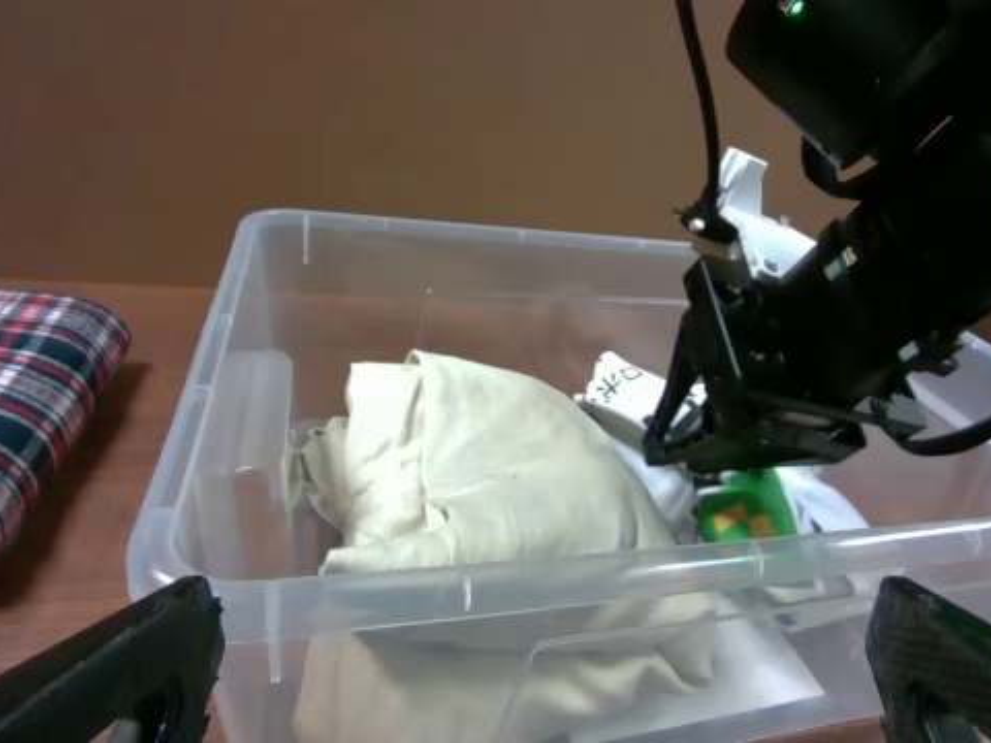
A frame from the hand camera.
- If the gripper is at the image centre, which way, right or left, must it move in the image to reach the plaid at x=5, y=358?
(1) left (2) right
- (1) left
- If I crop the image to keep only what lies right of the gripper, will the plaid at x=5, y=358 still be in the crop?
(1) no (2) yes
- (1) no
